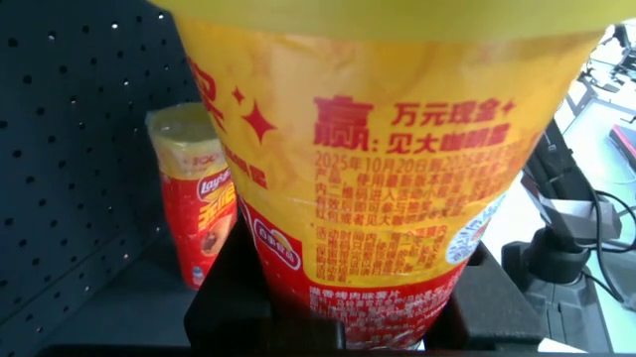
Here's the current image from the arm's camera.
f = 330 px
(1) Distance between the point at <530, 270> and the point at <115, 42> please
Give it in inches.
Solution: Around 25.8 inches, point to point.
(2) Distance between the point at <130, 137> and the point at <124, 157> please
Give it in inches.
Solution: Around 0.8 inches, point to point.
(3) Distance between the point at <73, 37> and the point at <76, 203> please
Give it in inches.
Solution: Around 5.6 inches, point to point.
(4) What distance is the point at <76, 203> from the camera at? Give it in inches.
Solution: It's about 11.4 inches away.
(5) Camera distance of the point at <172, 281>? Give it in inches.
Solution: 14.9 inches, roughly.
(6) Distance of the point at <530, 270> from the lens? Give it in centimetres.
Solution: Roughly 54.7 centimetres from the viewpoint.
